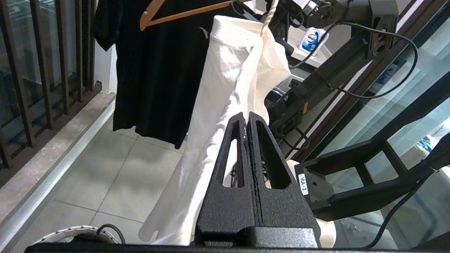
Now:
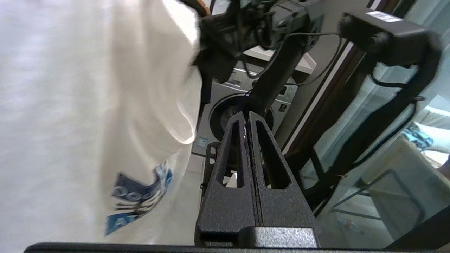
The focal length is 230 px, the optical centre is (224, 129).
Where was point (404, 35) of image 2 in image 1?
out of view
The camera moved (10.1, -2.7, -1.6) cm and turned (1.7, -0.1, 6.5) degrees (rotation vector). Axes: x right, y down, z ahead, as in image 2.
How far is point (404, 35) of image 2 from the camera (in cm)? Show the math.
In image 1: out of view, so can't triangulate
Estimated depth ~ 17.9 cm
